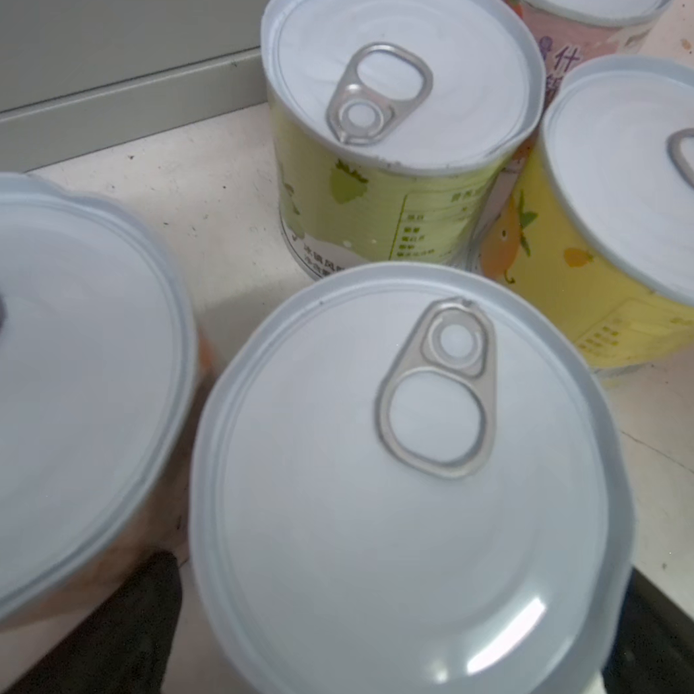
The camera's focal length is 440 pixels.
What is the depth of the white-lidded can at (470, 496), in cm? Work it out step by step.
Physical size ≈ 7.4 cm
Edges: (192, 496), (630, 496)
Apparent size = 630 - 192 = 438 px
Distance from the camera = focal length · physical size / apparent size = 440 · 7.4 / 438 = 7.4 cm
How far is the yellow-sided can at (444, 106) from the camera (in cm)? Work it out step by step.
Physical size ≈ 7.0 cm
Edges: (272, 122), (541, 98)
Apparent size = √((541 - 272)² + (122 - 98)²) = 270 px
Distance from the camera = focal length · physical size / apparent size = 440 · 7.0 / 270 = 11.4 cm
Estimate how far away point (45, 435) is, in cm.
7.1
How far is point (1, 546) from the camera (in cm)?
6.4
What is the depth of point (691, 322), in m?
0.106
